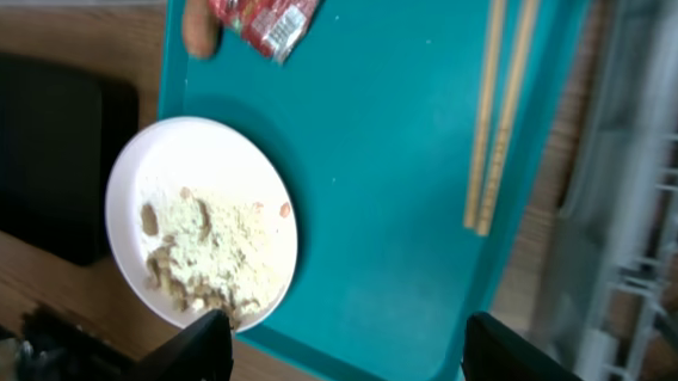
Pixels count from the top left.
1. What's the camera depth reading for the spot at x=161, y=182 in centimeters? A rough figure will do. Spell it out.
Thirty-five centimetres
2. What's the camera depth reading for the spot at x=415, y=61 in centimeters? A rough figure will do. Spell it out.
Twenty-six centimetres
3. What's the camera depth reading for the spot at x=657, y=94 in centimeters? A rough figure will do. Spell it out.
Fourteen centimetres
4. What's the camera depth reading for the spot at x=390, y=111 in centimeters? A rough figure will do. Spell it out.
Twenty-seven centimetres
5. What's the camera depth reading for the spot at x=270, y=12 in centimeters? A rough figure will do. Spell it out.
Twenty-eight centimetres
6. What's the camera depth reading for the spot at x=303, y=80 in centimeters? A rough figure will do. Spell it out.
Thirty centimetres
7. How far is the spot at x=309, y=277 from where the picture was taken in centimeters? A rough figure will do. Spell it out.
Thirty-two centimetres
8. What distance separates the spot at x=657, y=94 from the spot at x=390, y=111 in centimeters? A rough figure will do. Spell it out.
Sixteen centimetres
